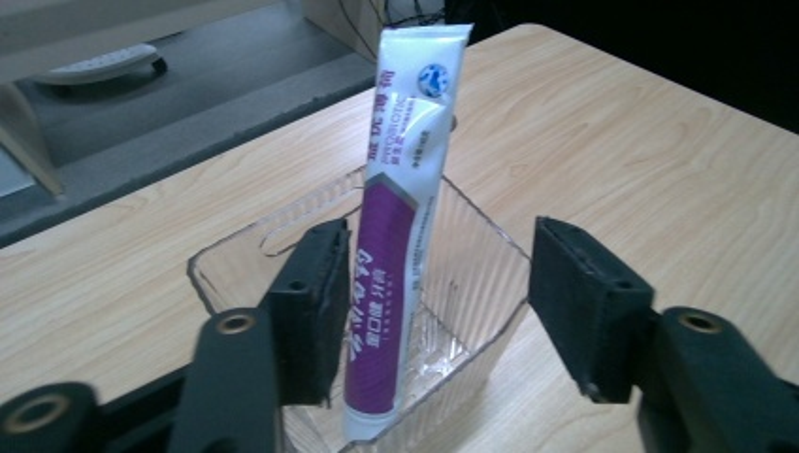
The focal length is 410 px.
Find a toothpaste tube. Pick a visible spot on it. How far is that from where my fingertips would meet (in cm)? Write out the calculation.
Where the fingertips would meet: at (436, 250), depth: about 11.2 cm
Toothpaste tube: at (421, 59), depth: about 15.6 cm
Forward = object depth - fingertip depth = 15.6 - 11.2 = 4.4 cm
Right of the fingertips: about -0.2 cm
Down from the fingertips: about -7.0 cm
Total distance = sqrt(forward^2 + right^2 + down^2) = sqrt(4.4^2 + (-0.2)^2 + (-7.0)^2) = 8.3 cm
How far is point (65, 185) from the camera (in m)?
1.231
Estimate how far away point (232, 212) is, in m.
0.325
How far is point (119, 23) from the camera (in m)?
1.066
